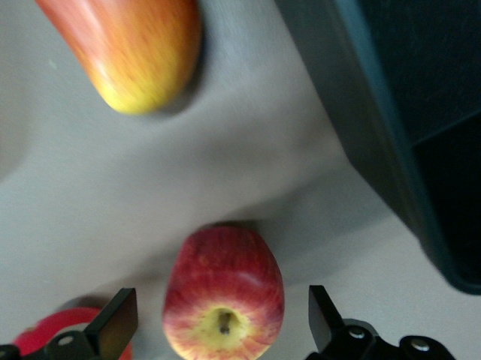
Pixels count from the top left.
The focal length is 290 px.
Operator: Estimate the sideways and vertical offset of the evenly red round fruit at (35,337) from the gripper's line of sight. (in centimeters) No need to be exact. Format: JSON Positive means right and up.
Robot: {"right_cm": -11, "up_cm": -3}
Operator: Are the gripper fingertips closer than 3.9 cm to the apple at (222,313)? Format: JSON
Robot: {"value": true}
